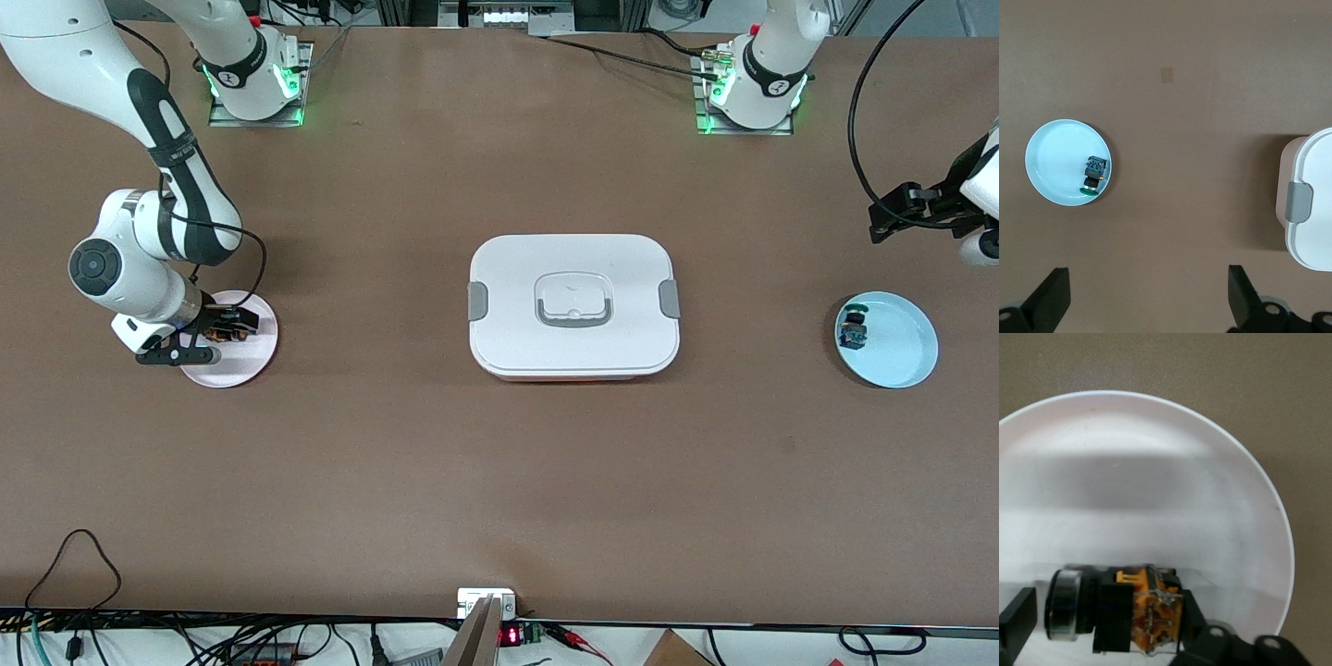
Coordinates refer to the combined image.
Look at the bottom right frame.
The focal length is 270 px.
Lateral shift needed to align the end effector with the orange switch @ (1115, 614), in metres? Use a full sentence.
The TCP must translate sideways to align with the orange switch @ (1115, 614), by 0.005 metres right.
